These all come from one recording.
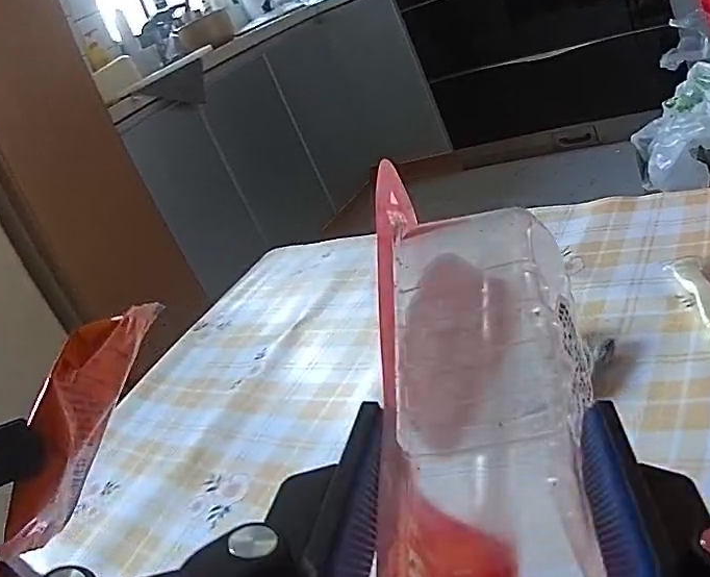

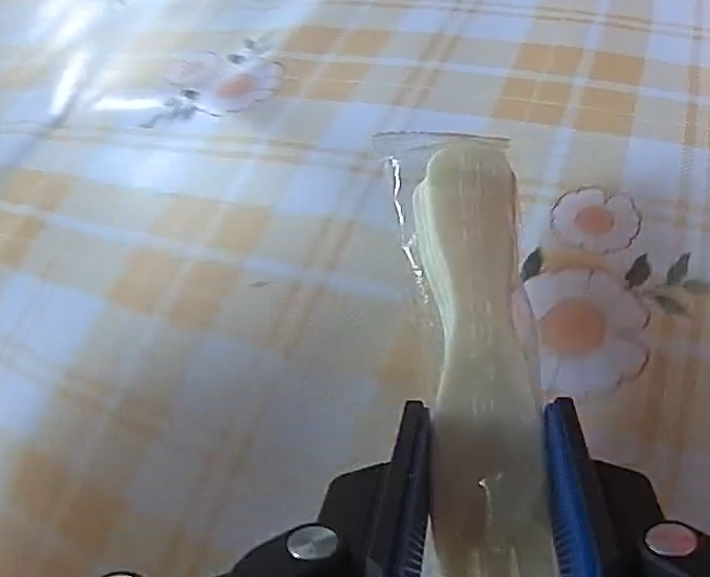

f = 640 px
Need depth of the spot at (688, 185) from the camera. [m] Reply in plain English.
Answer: Looks like 0.17 meters.
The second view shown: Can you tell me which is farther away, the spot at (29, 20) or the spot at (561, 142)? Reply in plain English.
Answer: The spot at (29, 20) is deeper.
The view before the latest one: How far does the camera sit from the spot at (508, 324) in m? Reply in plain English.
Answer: I'd estimate 0.13 meters.
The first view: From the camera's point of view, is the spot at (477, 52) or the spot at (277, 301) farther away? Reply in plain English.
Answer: It would be the spot at (477, 52).
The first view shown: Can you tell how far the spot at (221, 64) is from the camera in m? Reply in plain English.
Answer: 1.83 meters from the camera.
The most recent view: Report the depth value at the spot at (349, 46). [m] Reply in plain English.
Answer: Around 0.26 meters.
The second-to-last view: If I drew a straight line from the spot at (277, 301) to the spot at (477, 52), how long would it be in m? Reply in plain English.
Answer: Straight line: 1.55 meters.
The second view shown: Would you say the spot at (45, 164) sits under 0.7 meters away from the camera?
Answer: yes
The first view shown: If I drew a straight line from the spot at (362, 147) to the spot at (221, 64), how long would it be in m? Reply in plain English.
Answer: It comes to 0.74 meters.
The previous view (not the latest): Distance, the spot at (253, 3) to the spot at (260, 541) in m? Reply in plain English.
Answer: I get 2.89 meters.
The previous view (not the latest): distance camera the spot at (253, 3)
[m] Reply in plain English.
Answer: The spot at (253, 3) sits about 2.63 meters away.
